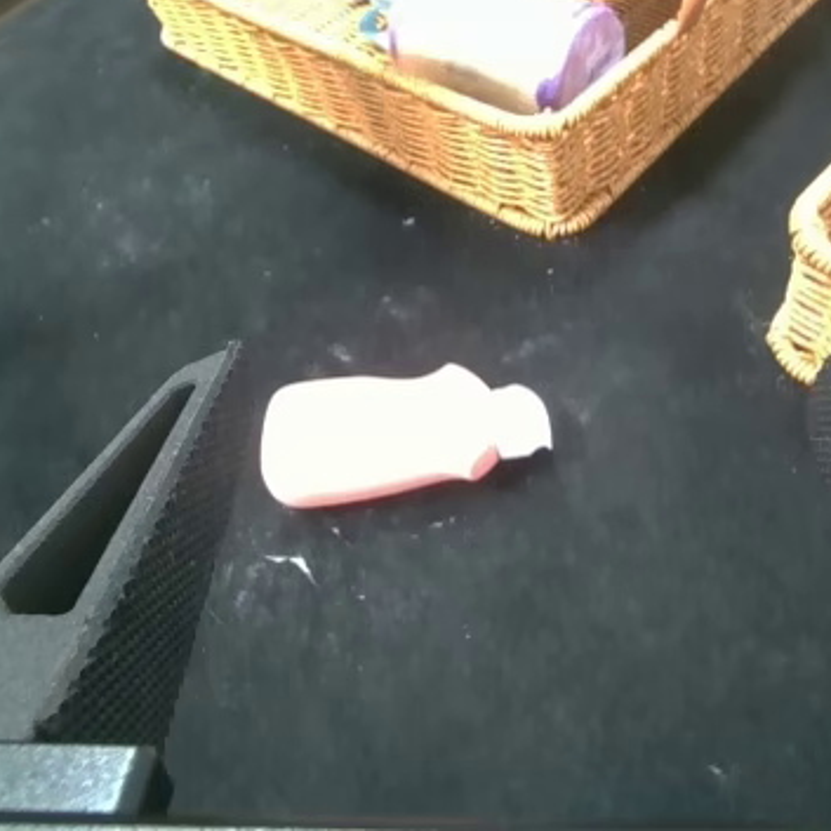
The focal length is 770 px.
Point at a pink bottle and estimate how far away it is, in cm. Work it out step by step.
Location: (370, 439)
Endpoints: (262, 449), (547, 417)
Size in pixels = √((547 − 262)² + (449 − 417)²) = 287 px
Real size ≈ 11.8 cm
Depth = focal length × real size / size in pixels = 770 × 11.8 / 287 = 31.7 cm
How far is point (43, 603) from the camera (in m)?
0.085
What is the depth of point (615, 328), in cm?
34.1
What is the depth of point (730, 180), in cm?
37.5
